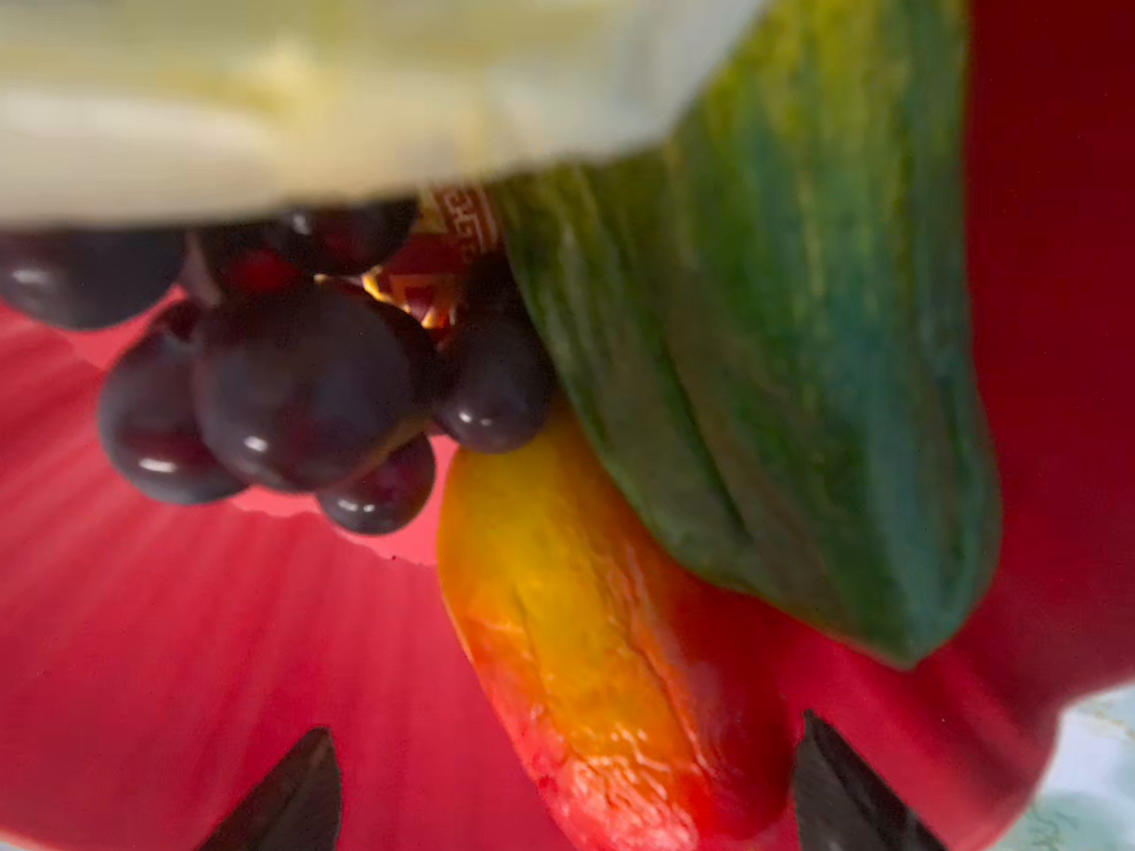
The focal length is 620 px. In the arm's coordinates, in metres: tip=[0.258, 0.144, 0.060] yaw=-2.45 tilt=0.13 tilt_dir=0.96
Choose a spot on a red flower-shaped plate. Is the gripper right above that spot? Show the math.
Red flower-shaped plate: pixel (71, 653)
Where the gripper would land: (555, 759)
Offset right in the picture ≈ -0.112 m
Offset up in the picture ≈ -0.022 m (measured parallel to the ground, though from here the point appears above the landing spot)
Picture right, in the arm's axes = (cos(yaw), sin(yaw)) = (cos(-2.45), sin(-2.45)) = (-0.770, -0.638)
Picture up, in the arm's axes = (-sin(yaw), cos(yaw)) = (0.638, -0.770)
Move = offset right × picture right + offset up × picture up = -0.112 × (-0.770, -0.638) + (-0.022) × (0.638, -0.770) = (0.072, 0.088) m
Goal = tip + move = (0.258, 0.144) + (0.072, 0.088) = (0.330, 0.232) m
Length of the move = √(0.072² + 0.088²) = 0.114 m
Lined up (within 0.02 m)? 0.114 ≥ 0.02, so no
